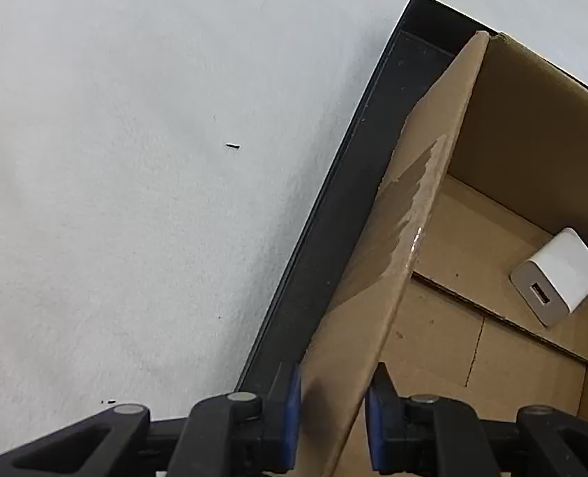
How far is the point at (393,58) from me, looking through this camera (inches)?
11.6
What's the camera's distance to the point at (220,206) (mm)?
225
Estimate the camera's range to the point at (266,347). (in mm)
202
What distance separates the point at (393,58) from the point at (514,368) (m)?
0.194
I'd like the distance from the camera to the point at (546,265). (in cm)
22.9
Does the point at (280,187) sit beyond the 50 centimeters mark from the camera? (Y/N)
N
